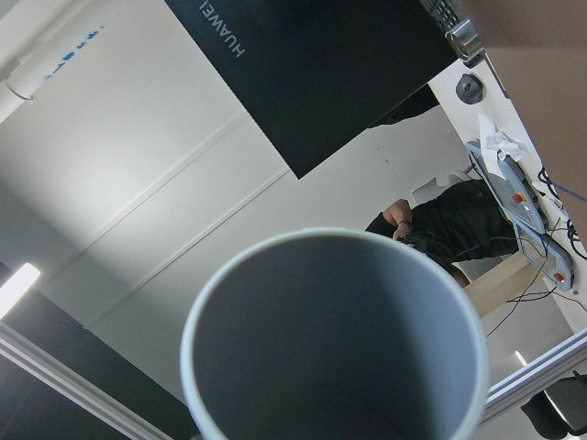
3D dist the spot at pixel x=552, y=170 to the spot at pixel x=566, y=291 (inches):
40.6
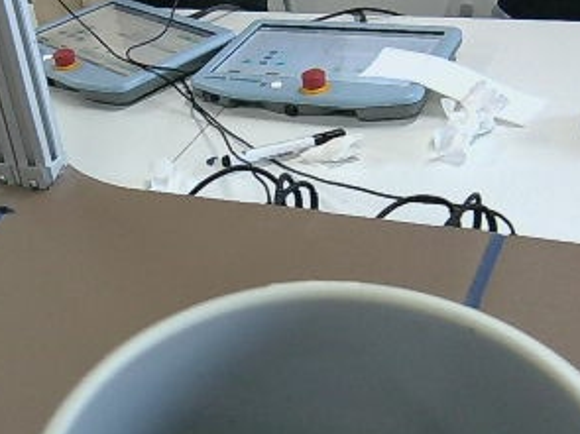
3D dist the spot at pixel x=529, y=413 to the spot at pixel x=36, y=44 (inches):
24.8
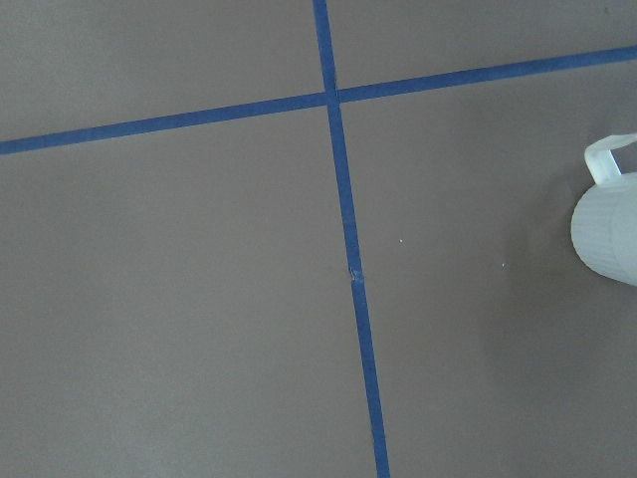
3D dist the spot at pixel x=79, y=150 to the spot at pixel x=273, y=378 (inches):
9.1
